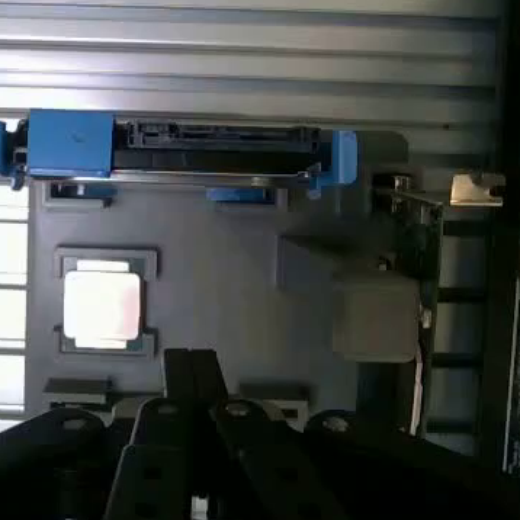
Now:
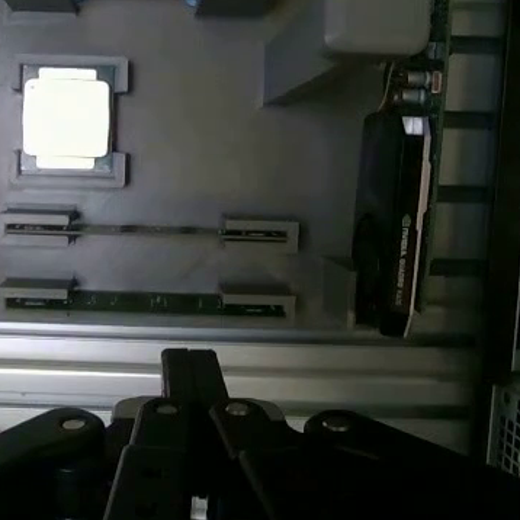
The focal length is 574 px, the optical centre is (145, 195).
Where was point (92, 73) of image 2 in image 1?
[124, 265]
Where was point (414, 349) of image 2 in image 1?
hidden
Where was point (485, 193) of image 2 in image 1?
[475, 362]
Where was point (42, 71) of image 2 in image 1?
[81, 264]
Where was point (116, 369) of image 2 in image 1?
hidden
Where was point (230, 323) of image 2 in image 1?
hidden
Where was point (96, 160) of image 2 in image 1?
[128, 342]
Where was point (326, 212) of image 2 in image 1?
[332, 382]
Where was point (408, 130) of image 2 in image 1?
hidden
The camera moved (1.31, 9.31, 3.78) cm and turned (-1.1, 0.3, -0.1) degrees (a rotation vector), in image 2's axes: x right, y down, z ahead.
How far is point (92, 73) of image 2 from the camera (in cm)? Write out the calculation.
Same point in image 1: (124, 265)
Lens distortion: small
Without the rotation = (124, 265) rotated by (1.1, -0.3, 0.1) degrees = (121, 254)
Parallax in y = 254 - 73 = 181 px
Pixels from centre = 254 - 195 = 59 px
Depth = (focal length * move down - pixels from centre * move ahead) / parallax = (574 * 9.31 - 59 * 3.78) / 181 = (5343.94 - 223.02) / 181 = 5120.92 / 181 = 28.3 cm
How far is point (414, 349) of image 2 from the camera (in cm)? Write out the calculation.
Same point in image 1: hidden, so can't triangulate
Depth by eye: about 30.6 cm
